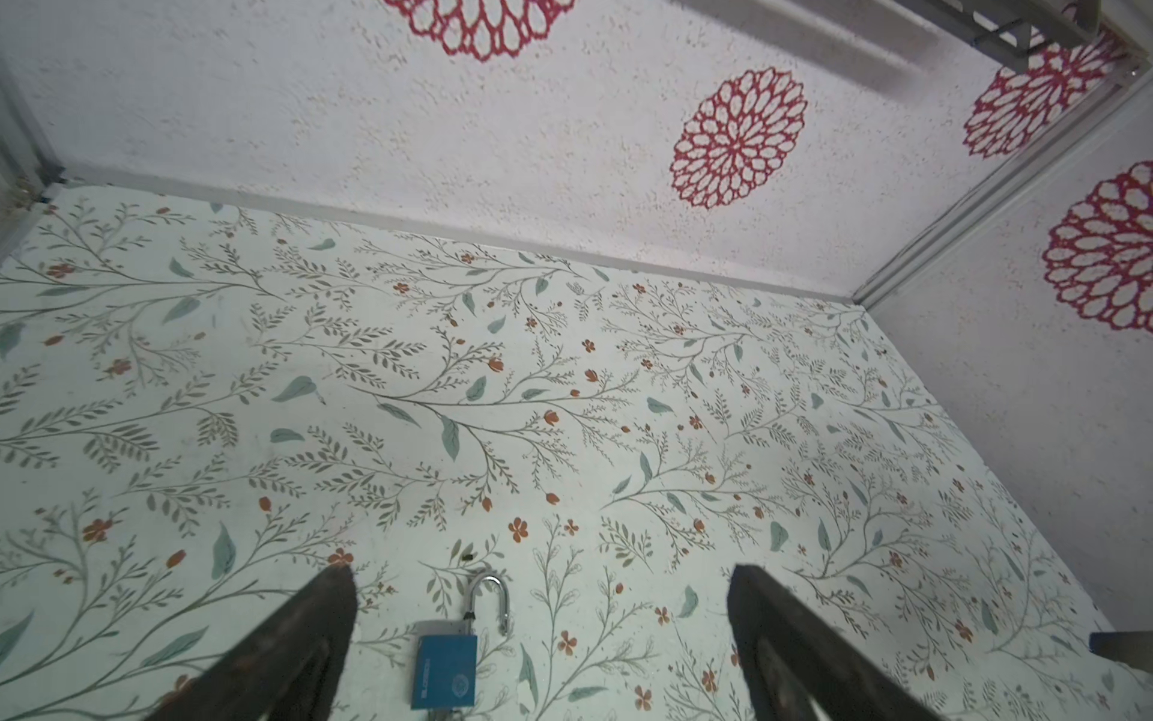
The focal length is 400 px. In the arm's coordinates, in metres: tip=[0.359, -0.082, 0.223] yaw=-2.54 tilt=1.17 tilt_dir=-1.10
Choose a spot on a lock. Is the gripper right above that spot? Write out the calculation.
Lock: pixel (446, 654)
Where the gripper would land: (437, 665)
Error right in the image ≈ 0.005 m
Error up in the image ≈ 0.005 m
Image right, in the arm's axes = (cos(yaw), sin(yaw)) = (cos(-2.54), sin(-2.54)) = (-0.824, -0.566)
Image up, in the arm's axes = (-sin(yaw), cos(yaw)) = (0.566, -0.824)
Move = error right × image right + error up × image up = 0.005 × (-0.824, -0.566) + 0.005 × (0.566, -0.824) = (-0.001, -0.007) m
Goal = tip + move = (0.359, -0.082) + (-0.001, -0.007) = (0.358, -0.089) m
Distance to move = √((-0.001)² + (-0.007)²) = 0.007 m
Lined up (within 0.02 m)? 0.007 < 0.02, so yes
